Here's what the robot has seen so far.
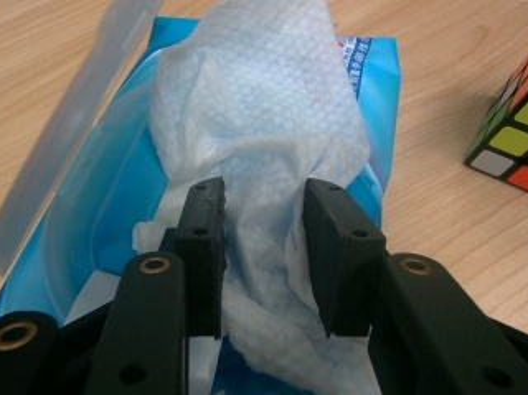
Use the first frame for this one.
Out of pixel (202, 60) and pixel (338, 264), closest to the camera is pixel (338, 264).
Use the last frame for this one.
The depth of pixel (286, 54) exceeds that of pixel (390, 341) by 45 millimetres.
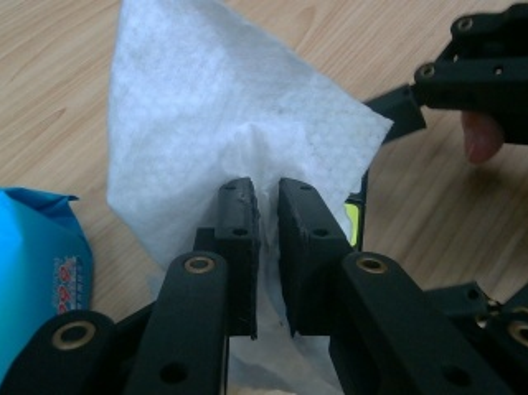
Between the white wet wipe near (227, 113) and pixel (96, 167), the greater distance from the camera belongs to pixel (96, 167).
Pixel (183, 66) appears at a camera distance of 101 millimetres.
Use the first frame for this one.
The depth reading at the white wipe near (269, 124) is 106 millimetres.
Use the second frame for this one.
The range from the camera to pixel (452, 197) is 185 millimetres.
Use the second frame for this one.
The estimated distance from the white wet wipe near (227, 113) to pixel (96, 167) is 114 millimetres.
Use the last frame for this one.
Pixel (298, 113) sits 103 millimetres from the camera.
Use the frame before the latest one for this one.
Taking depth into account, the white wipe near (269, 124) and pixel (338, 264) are 50 millimetres apart.
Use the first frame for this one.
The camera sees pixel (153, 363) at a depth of 47 millimetres.
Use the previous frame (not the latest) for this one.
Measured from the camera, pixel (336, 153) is 105 millimetres away.
